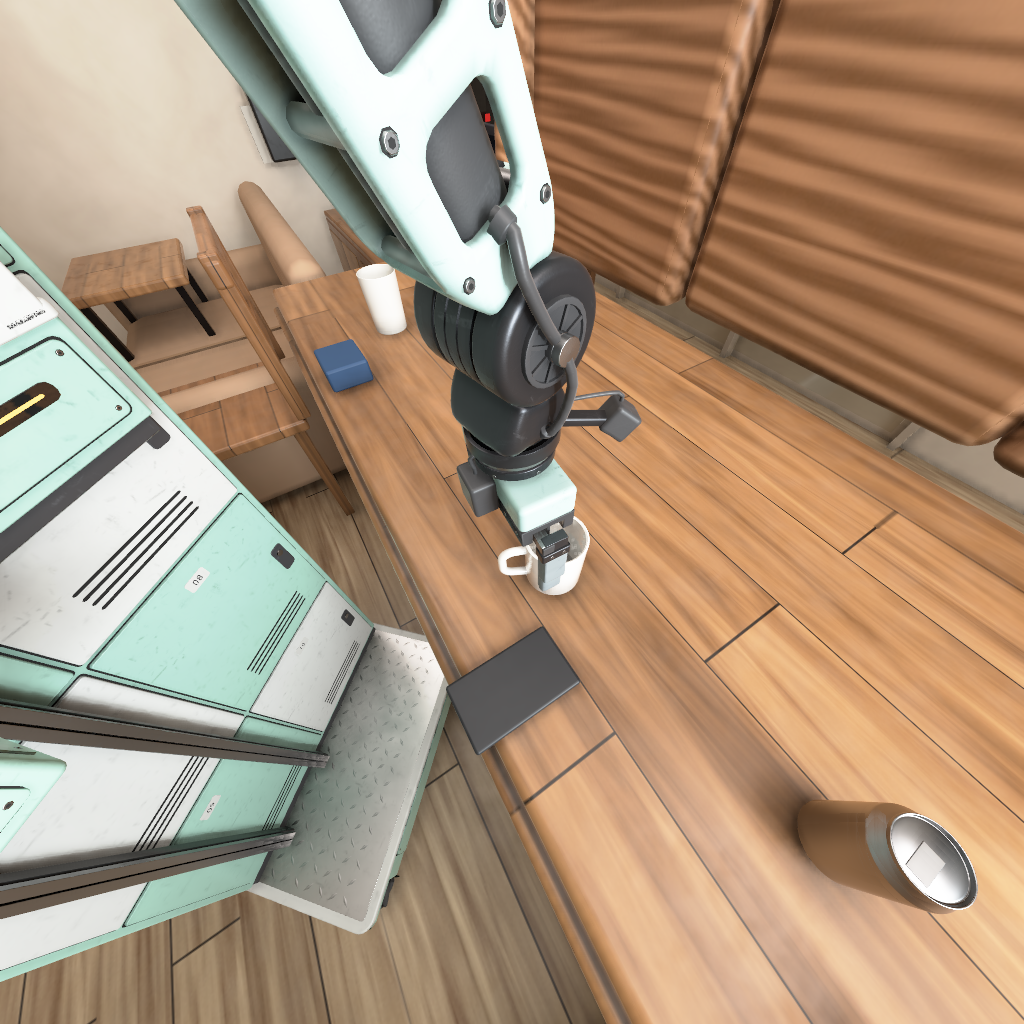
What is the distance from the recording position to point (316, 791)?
33.48 inches

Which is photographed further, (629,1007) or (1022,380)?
(1022,380)

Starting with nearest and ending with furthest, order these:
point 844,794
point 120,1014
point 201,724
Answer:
point 844,794 → point 201,724 → point 120,1014

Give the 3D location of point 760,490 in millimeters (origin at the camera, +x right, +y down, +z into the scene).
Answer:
(405, -35, 600)

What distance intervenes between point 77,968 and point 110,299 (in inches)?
81.22

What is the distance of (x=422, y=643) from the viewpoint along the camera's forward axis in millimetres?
1045

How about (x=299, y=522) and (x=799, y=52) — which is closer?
(x=799, y=52)

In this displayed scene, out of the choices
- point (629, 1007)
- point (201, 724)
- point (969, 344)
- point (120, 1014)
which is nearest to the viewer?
point (629, 1007)

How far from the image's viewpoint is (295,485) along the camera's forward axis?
5.135ft

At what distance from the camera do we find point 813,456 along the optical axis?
2.105 ft

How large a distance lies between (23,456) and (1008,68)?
1188mm

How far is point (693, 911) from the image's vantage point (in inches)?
12.72

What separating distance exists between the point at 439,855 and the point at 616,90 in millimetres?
1886

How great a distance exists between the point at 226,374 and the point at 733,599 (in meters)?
1.651

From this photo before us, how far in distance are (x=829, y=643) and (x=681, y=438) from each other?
1.250 feet

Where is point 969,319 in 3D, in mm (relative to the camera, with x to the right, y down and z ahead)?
(750, -316, 605)

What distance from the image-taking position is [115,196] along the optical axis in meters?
1.746

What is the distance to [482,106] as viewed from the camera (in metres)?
2.057

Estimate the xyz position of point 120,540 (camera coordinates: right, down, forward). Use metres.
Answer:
(-0.444, 0.032, 0.418)

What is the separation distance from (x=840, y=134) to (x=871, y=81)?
0.061 metres

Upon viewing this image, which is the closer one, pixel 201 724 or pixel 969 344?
pixel 201 724

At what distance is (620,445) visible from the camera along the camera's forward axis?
67.3 centimetres

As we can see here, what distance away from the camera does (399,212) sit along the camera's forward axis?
0.365 ft
